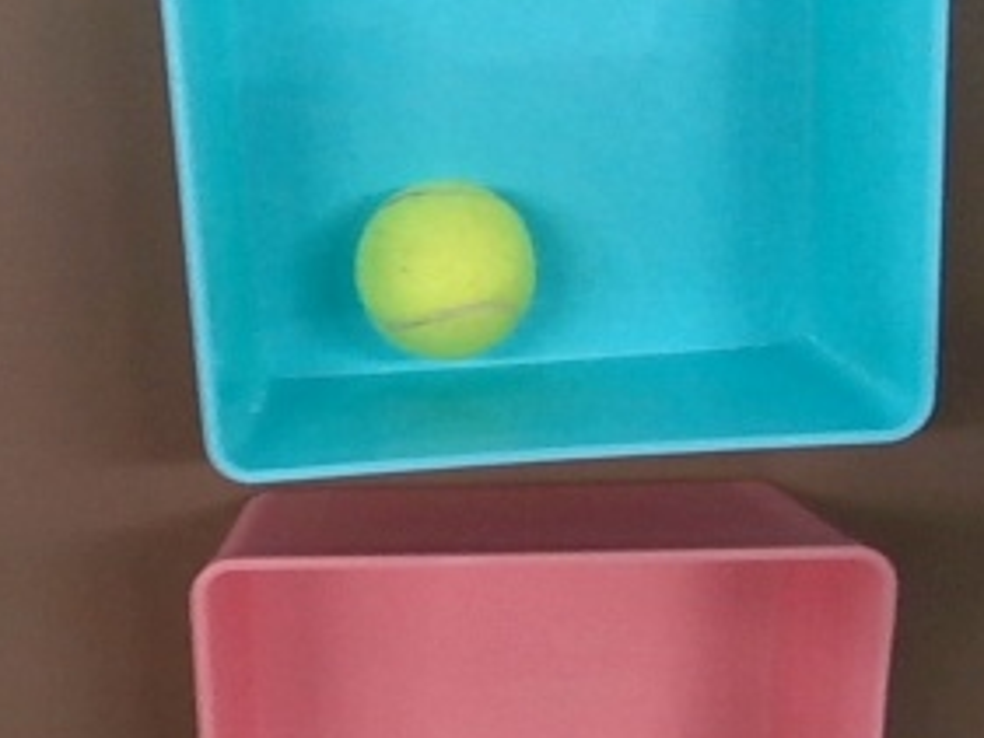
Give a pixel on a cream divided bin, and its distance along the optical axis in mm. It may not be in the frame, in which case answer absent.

absent

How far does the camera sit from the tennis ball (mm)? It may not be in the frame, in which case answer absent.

483 mm.

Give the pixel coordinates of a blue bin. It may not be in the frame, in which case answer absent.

<173, 8>

